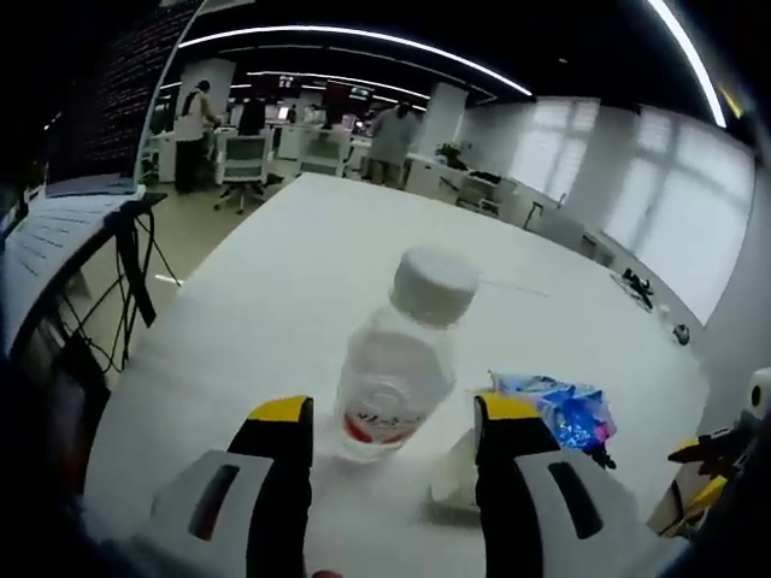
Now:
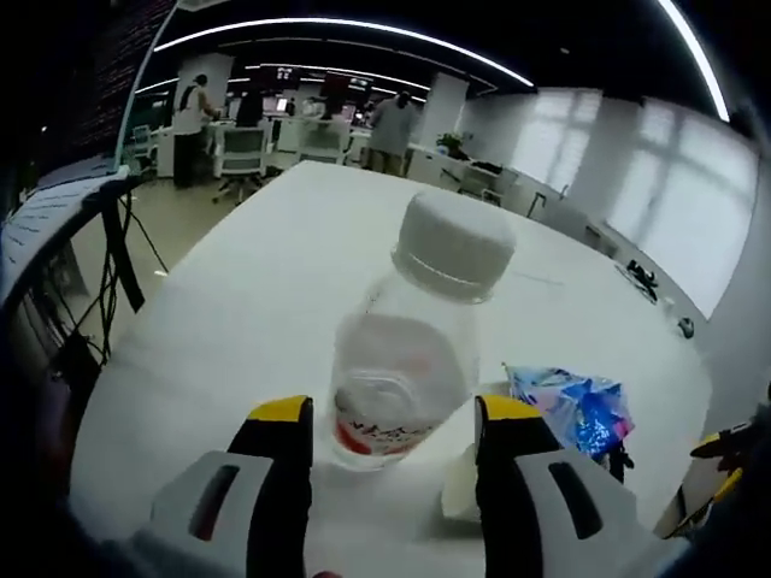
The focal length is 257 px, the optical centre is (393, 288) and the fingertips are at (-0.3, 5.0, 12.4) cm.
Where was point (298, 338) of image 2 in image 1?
[304, 345]
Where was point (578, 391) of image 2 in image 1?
[560, 397]
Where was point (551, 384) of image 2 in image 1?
[535, 390]
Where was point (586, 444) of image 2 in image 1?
[565, 445]
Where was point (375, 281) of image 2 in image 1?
[375, 309]
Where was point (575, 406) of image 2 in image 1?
[553, 410]
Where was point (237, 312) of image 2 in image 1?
[249, 322]
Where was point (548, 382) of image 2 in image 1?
[533, 388]
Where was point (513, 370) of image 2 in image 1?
[499, 377]
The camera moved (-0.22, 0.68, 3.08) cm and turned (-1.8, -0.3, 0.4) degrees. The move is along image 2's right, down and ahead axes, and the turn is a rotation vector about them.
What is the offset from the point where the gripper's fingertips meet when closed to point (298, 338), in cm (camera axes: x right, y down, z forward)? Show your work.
Same point in image 1: (304, 345)
Lens distortion: small
Corrected for the turn = (304, 345) rotated by (1.8, 0.3, -0.4) degrees = (306, 337)
Parallax in x = 306 - 298 = 8 px, too small to triangulate
Depth by eye: about 24.0 cm
Right of the camera: about -9.5 cm
Down from the camera: about 5.1 cm
From the fingertips = (right, down, depth) - fingertips = (-9.5, 5.1, 24.0) - (-0.3, 5.0, 12.4) = (-9.2, 0.1, 11.6) cm
Between the fingers? no
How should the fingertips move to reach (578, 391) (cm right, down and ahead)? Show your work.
Same point in image 1: (560, 397)
Lens distortion: too large to triangulate
Depth by eye: about 22.4 cm
Right of the camera: about 21.6 cm
Down from the camera: about 12.1 cm
From the fingertips = (right, down, depth) - fingertips = (21.6, 12.1, 22.4) - (-0.3, 5.0, 12.4) = (21.9, 7.1, 10.0) cm
Between the fingers? no
